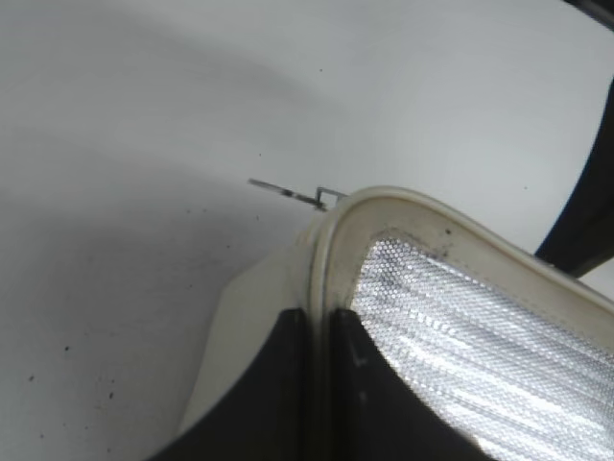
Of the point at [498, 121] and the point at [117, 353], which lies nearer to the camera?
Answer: The closer one is the point at [117, 353].
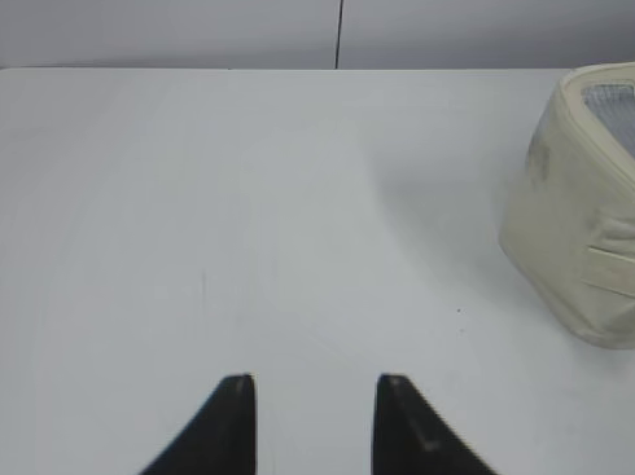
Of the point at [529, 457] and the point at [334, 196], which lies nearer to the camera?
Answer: The closer one is the point at [529, 457].
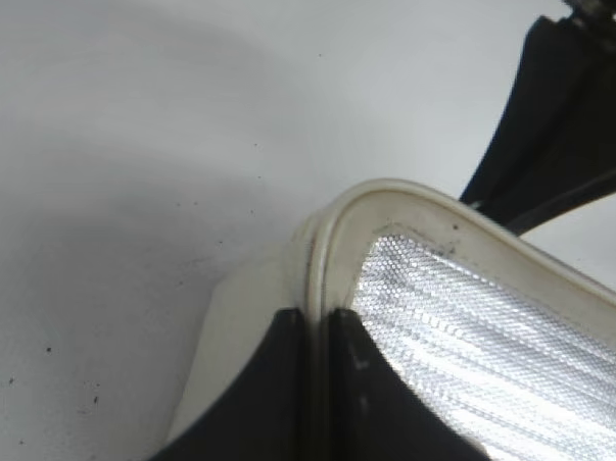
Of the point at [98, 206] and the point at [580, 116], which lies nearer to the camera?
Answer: The closer one is the point at [580, 116].
